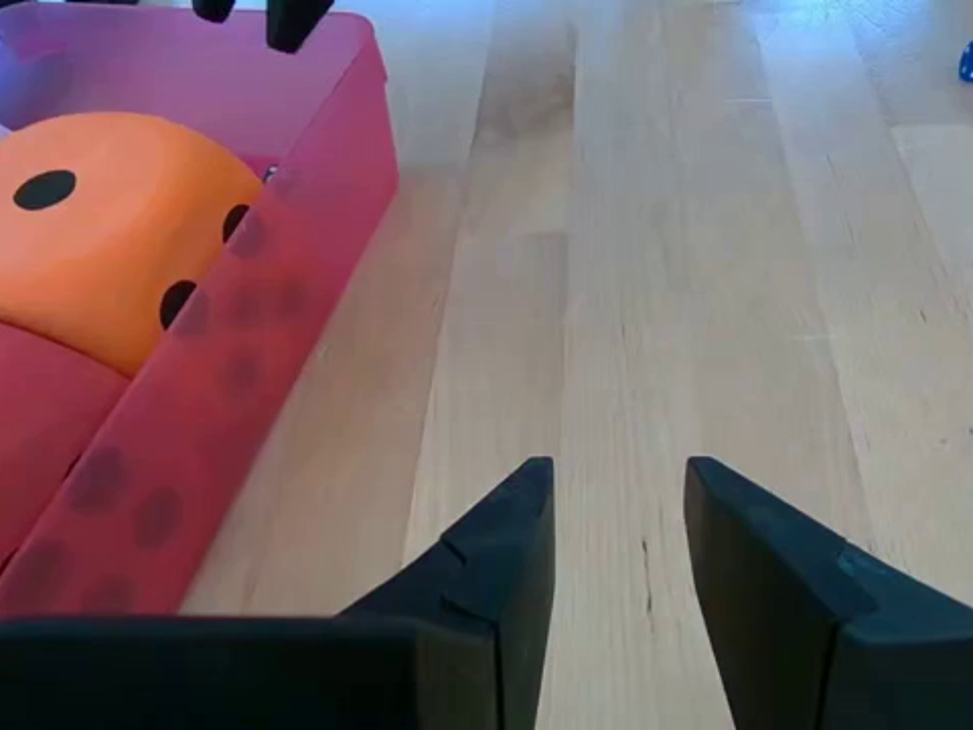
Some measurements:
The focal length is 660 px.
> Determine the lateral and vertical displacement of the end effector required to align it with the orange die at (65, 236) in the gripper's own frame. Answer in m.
Left: 0.14 meters, up: 0.03 meters.
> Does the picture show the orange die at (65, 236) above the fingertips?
Yes.
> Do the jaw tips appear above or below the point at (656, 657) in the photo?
Above.
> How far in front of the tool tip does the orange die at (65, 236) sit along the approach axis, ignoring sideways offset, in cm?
Around 8 centimeters.
